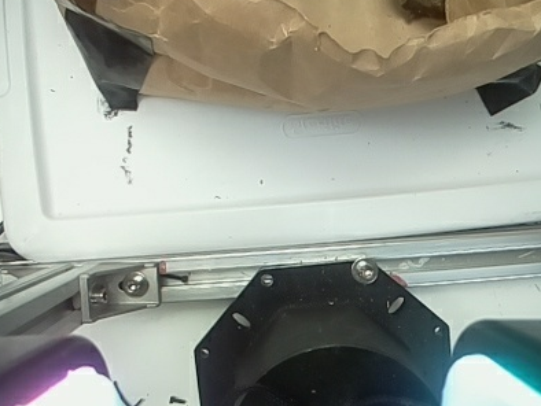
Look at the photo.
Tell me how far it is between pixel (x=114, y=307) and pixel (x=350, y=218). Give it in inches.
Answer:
5.8 in
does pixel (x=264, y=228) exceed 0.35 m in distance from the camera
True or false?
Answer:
false
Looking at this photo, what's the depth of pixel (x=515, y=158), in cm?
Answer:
26.9 cm
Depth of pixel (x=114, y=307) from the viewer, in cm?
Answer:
26.2 cm
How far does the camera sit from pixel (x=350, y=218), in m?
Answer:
0.267 m
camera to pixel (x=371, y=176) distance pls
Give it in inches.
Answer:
10.6 in
